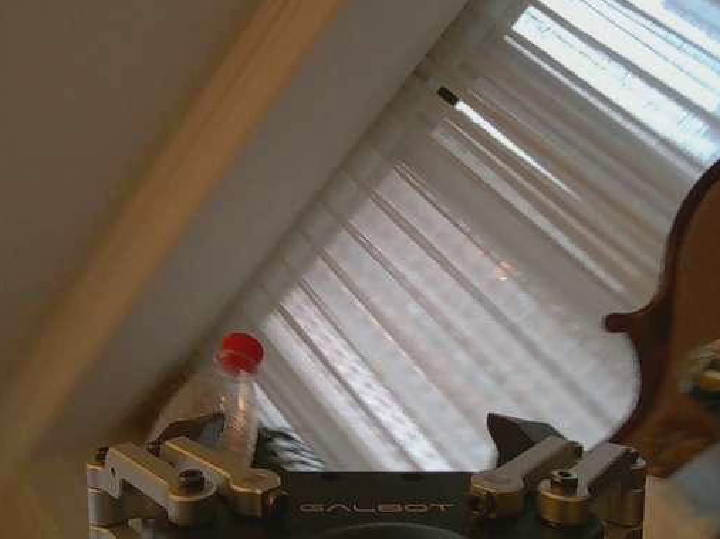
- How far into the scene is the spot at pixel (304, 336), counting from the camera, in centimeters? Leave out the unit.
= 277.3
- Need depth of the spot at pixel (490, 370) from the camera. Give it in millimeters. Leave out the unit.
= 2380
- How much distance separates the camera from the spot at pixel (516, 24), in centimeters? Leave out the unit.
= 244.3
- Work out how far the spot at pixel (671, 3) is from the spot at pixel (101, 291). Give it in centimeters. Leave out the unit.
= 245.2
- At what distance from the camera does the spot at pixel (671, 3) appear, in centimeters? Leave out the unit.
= 218.6
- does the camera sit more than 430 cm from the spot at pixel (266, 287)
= No.
